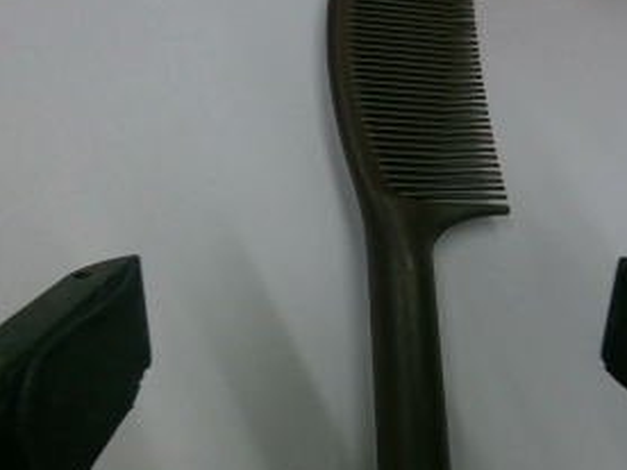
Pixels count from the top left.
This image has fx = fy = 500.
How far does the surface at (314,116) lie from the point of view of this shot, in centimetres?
15.8 centimetres
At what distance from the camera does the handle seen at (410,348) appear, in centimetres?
13.1 centimetres
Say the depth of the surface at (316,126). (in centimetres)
15.7 centimetres
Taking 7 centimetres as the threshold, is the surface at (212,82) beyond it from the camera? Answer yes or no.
Yes
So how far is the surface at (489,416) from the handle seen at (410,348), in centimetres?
3.4 centimetres
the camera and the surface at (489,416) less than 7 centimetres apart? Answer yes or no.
No
